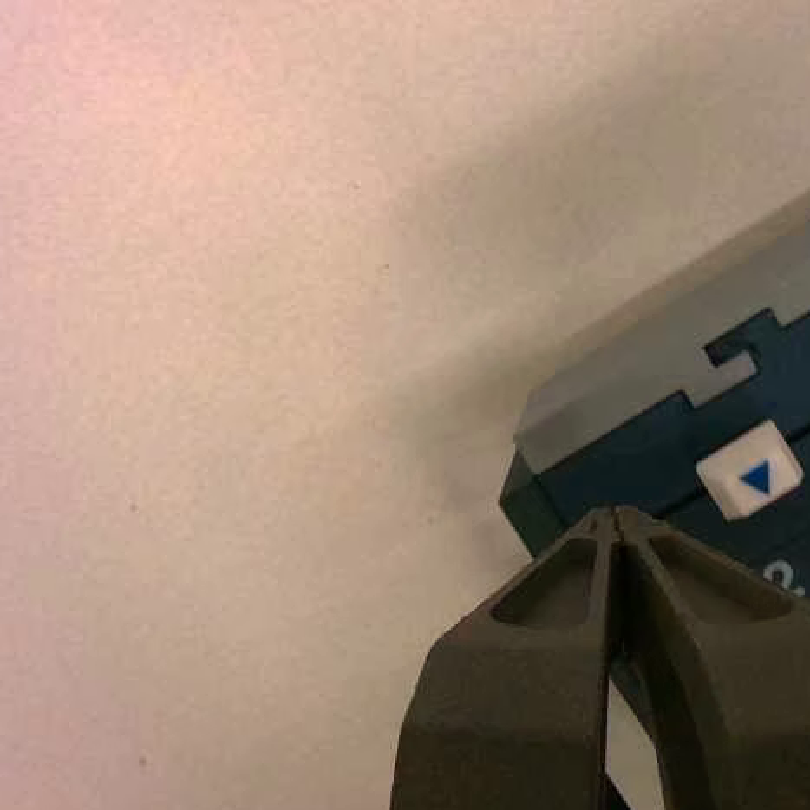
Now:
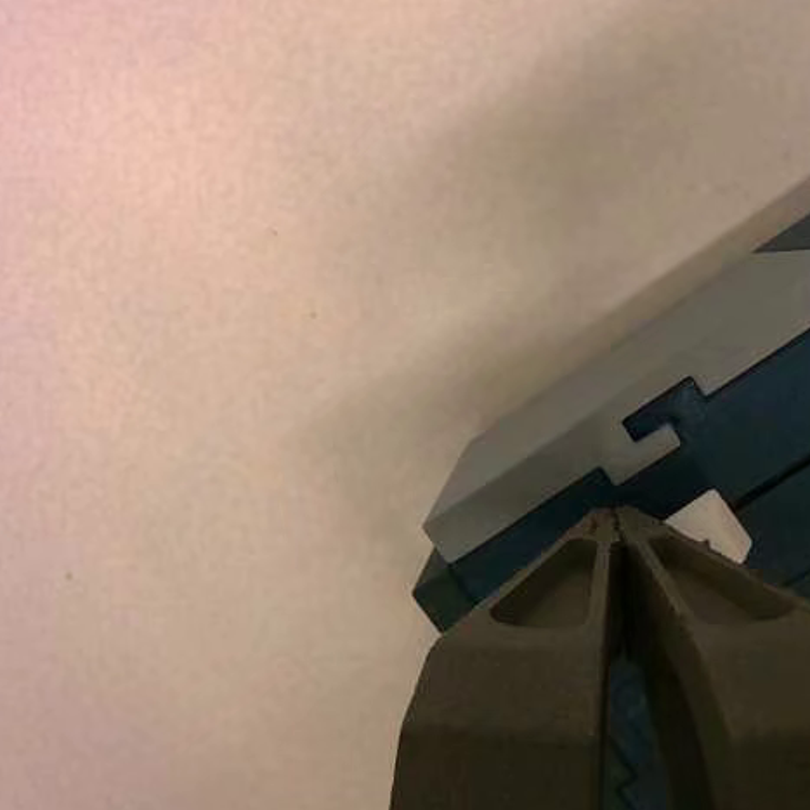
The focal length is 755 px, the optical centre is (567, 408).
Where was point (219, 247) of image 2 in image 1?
[302, 197]
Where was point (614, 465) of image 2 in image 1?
[695, 389]
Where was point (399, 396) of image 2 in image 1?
[464, 347]
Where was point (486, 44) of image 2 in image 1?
[566, 19]
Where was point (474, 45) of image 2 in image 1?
[555, 20]
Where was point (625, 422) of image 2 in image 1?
[707, 348]
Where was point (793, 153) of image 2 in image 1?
out of view
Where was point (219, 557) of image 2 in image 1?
[280, 496]
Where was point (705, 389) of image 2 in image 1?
[781, 320]
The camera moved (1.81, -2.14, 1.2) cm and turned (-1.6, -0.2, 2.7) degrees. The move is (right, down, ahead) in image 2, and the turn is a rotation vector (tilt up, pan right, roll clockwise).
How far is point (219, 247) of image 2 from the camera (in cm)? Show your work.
In image 1: (302, 197)
Lens distortion: small
Without the rotation = (302, 197) rotated by (1.6, 0.2, -2.7) degrees = (293, 187)
Shift in x = 293 - 219 = 74 px
Pixels from centre = 293 - 567 = -274 px
Depth = (focal length * move right - pixels from centre * move ahead) / shift = (755 * 1.81 - (-274) * 1.2) / 74 = (1366.55 - (-328.8)) / 74 = 1695.35 / 74 = 22.9 cm
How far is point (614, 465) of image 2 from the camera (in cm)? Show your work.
In image 1: (695, 389)
Lens distortion: small
Without the rotation = (695, 389) rotated by (1.6, 0.2, -2.7) degrees = (696, 362)
Shift in y = 362 - 465 = -103 px
Pixels from centre = 362 - 408 = -46 px
Depth = (focal length * move down - pixels from centre * move ahead) / shift = (755 * (-2.14) - (-46) * 1.2) / (-103) = (-1615.7 - (-55.2)) / (-103) = -1560.5 / (-103) = 15.2 cm
